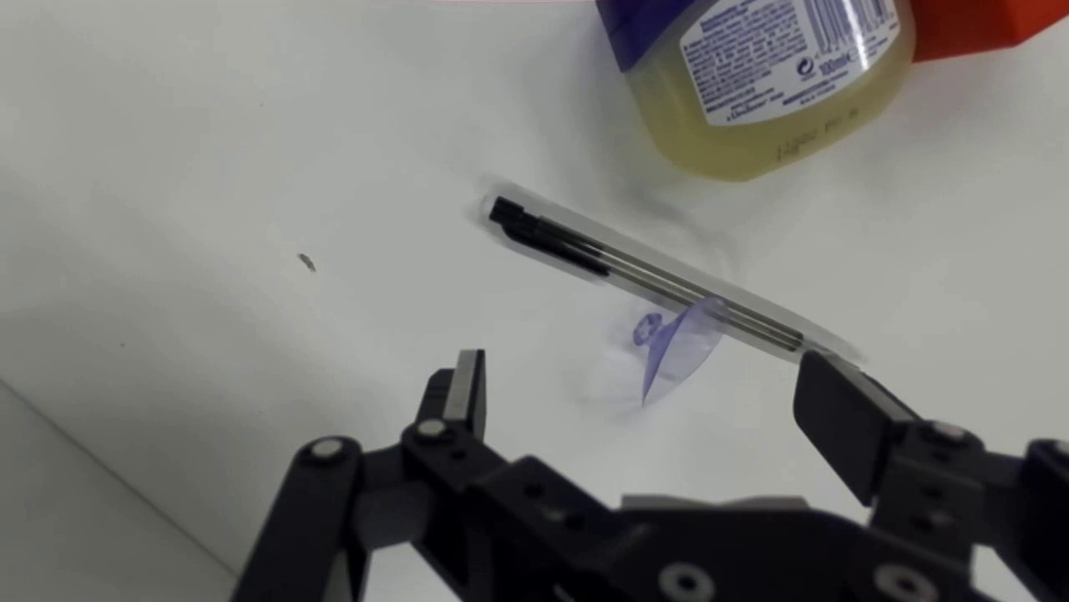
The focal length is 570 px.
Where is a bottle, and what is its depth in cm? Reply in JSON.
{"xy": [772, 88], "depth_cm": 14.2}
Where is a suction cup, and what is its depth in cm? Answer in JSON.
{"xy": [681, 348], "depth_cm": 21.0}
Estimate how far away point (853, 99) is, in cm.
14.4
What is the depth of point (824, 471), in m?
0.23
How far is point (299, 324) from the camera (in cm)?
20.4
